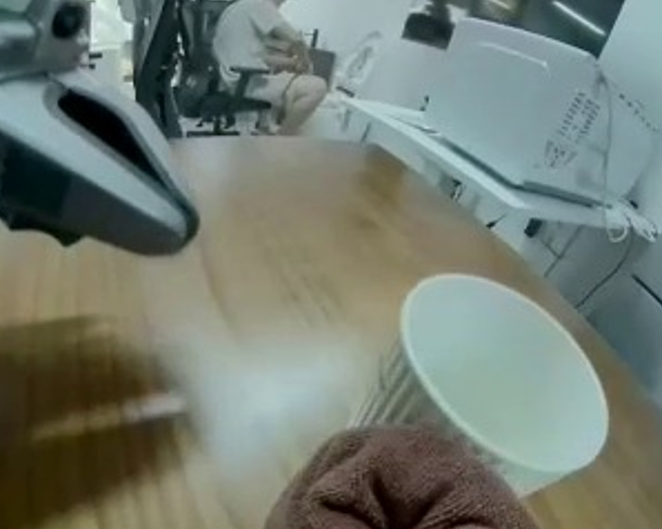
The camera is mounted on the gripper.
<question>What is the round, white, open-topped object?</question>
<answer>It is a cup.</answer>
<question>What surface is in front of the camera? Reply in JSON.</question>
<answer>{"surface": "wooden table"}</answer>
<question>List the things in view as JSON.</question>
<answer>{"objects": ["cup", "brown cloth", "wooden table", "grey and black gripper part", "seated person", "office chair", "white desk", "cables"]}</answer>
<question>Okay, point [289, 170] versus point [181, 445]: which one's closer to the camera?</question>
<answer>Point [181, 445]</answer>
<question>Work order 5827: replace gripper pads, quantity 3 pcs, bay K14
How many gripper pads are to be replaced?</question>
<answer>3 pcs</answer>
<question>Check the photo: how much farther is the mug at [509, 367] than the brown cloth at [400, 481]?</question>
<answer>0.044 m</answer>
